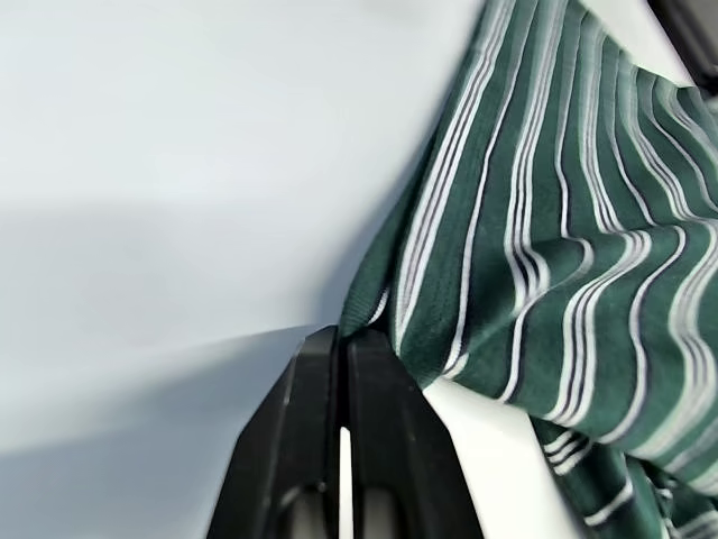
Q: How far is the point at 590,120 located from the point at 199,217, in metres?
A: 0.216 metres
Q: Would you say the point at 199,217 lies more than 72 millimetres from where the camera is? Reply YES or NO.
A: YES
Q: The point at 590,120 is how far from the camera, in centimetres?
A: 19.5 centimetres
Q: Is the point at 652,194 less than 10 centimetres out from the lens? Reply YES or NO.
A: NO
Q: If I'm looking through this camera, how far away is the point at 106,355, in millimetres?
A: 91 millimetres
